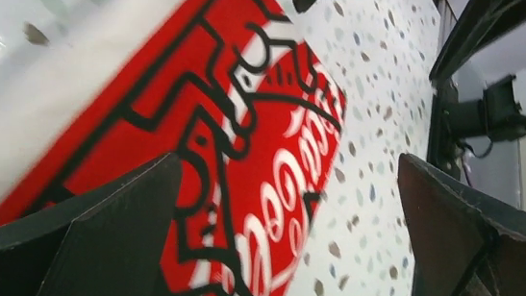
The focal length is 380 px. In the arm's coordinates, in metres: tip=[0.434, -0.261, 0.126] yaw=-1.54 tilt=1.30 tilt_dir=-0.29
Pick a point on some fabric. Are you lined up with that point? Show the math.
Fabric: pixel (226, 89)
Going straight down, the gripper lands at: (138, 178)
Offset right in the picture: about 0.040 m
Offset up in the picture: about 0.061 m
Picture right, in the arm's axes = (cos(yaw), sin(yaw)) = (cos(-1.54), sin(-1.54)) = (0.031, -1.000)
Picture up, in the arm's axes = (-sin(yaw), cos(yaw)) = (1.000, 0.031)
Move = offset right * picture right + offset up * picture up = 0.040 * (0.031, -1.000) + 0.061 * (1.000, 0.031) = (0.062, -0.038) m
Target = tip + move = (0.434, -0.261) + (0.062, -0.038) = (0.496, -0.299) m
Length of the move = sqrt(0.062^2 + (-0.038)^2) = 0.073 m
Lined up (within 0.02 m)? 0.073 >= 0.02, so no
